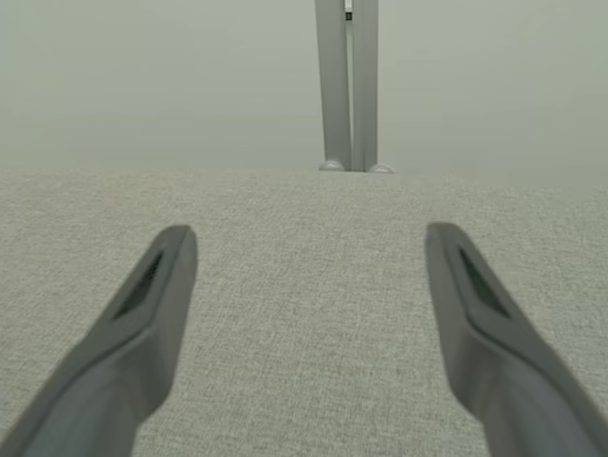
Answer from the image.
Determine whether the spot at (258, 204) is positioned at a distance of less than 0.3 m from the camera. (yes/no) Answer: no
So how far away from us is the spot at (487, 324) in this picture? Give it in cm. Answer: about 8.5 cm
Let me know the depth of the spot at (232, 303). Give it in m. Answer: about 0.326 m
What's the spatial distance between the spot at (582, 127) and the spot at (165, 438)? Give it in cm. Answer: about 63.5 cm
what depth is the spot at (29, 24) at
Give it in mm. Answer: about 811 mm
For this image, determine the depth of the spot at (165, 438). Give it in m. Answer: about 0.253 m
